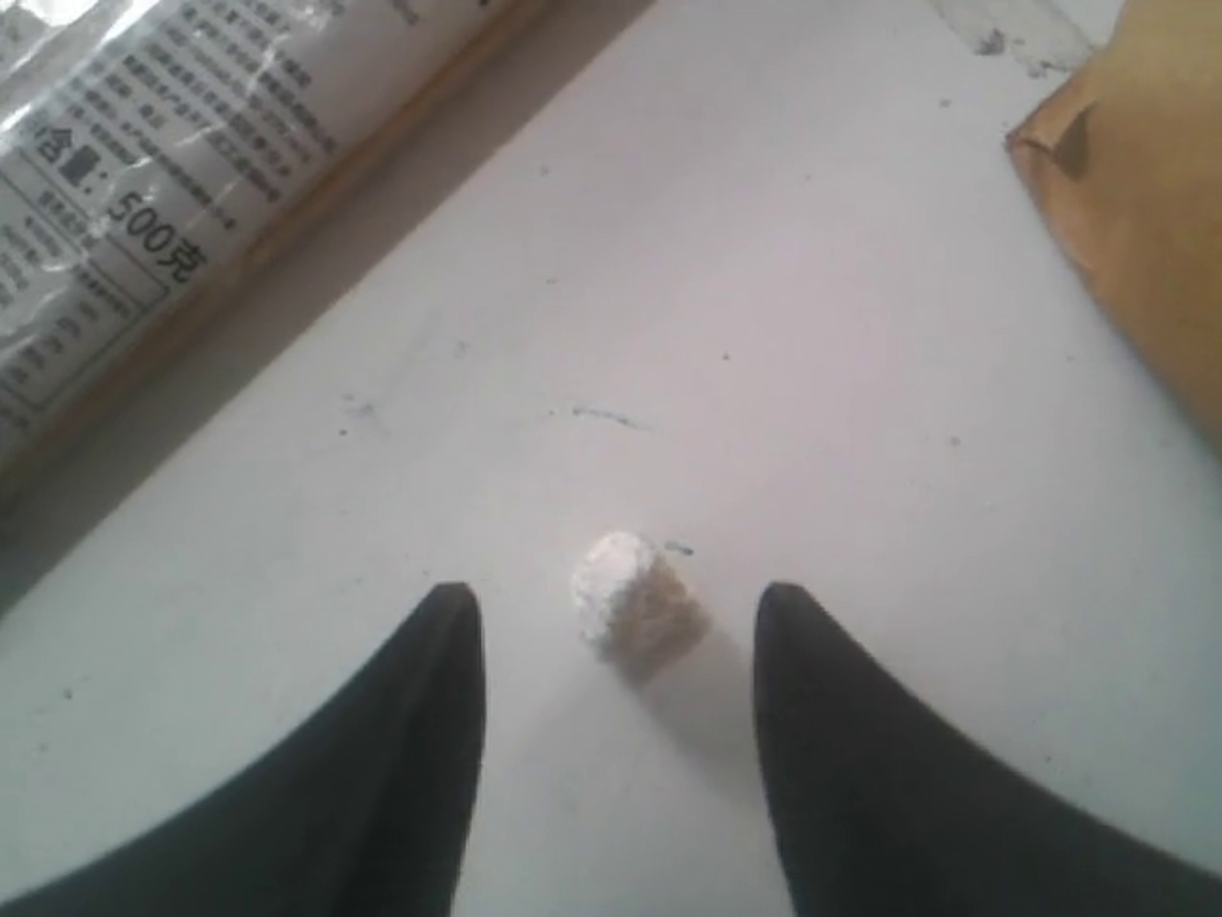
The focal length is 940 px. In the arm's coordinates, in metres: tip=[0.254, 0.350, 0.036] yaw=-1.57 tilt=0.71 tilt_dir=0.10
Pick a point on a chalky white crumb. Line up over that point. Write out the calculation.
Chalky white crumb: at (638, 598)
Spot straight below the gripper: (628, 697)
Offset right in the image ≈ 0.001 m
Offset up in the image ≈ 0.014 m
Image right, in the arm's axes = (cos(yaw), sin(yaw)) = (cos(-1.57), sin(-1.57)) = (0.001, -1.000)
Image up, in the arm's axes = (-sin(yaw), cos(yaw)) = (1.000, 0.001)
Move = offset right * image right + offset up * image up = 0.001 * (0.001, -1.000) + 0.014 * (1.000, 0.001) = (0.014, -0.001) m
New position = tip + move = (0.254, 0.350) + (0.014, -0.001) = (0.268, 0.349) m
Distance to move = sqrt(0.014^2 + (-0.001)^2) = 0.014 m
Lined up before moving (within 0.02 m)? 0.014 < 0.02, so yes
